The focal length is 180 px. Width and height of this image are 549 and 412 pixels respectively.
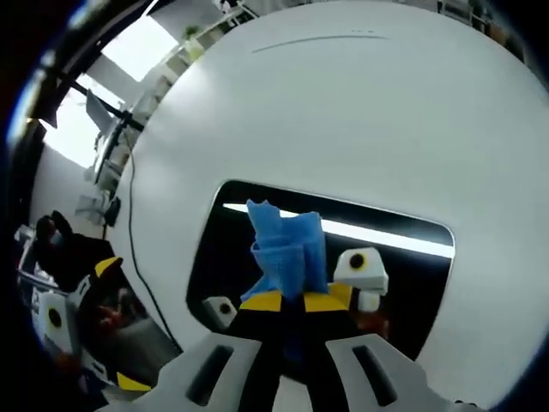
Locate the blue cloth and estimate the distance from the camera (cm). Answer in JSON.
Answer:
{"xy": [287, 249], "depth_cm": 9.7}

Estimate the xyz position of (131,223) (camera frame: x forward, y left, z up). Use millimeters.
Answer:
(291, 333, -29)

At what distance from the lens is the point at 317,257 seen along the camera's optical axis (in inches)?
3.99

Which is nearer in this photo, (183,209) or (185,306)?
(185,306)

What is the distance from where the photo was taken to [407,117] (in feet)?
0.447

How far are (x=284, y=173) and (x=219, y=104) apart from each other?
8.37 inches

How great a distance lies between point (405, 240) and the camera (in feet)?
0.364

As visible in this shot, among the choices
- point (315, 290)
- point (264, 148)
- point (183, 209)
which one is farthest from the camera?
point (183, 209)

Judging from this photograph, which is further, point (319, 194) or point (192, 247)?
point (192, 247)

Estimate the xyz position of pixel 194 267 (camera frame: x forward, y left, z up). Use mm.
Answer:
(180, 102, -65)

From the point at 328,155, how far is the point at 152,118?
25.95 inches

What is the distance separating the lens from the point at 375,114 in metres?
0.150

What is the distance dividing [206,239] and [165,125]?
377mm

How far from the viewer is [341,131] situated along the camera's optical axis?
0.160 metres

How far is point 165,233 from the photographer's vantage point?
8.74 inches

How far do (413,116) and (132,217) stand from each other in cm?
50.9

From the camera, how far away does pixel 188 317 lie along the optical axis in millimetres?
170

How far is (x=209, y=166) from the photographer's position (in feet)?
0.717
